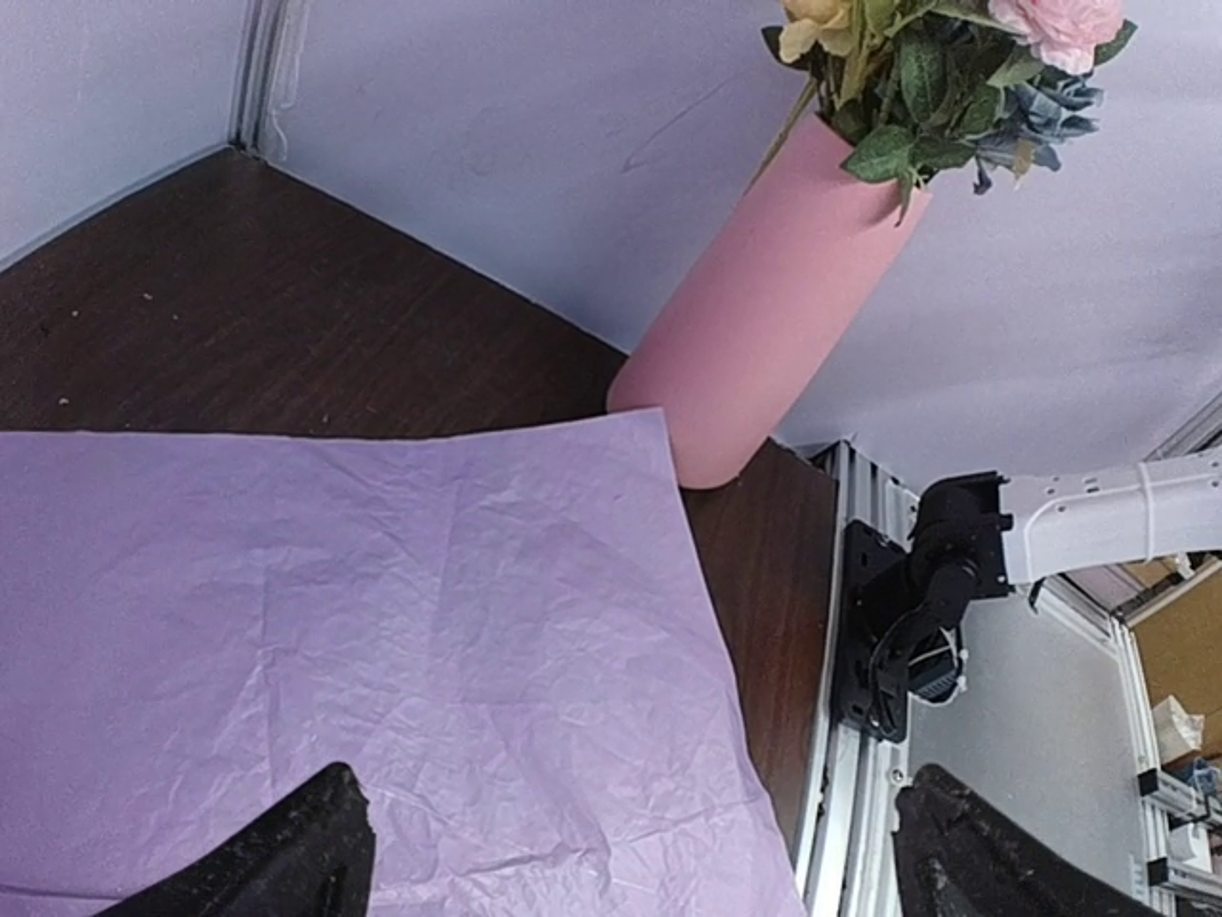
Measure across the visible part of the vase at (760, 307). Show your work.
Physical size ≈ 10.2 cm
Edges: (697, 263), (828, 356)
Size in pixels = √((828 - 697)² + (356 - 263)²) = 161 px
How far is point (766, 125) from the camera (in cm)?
46.1
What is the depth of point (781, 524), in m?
0.512
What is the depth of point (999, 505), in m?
0.379
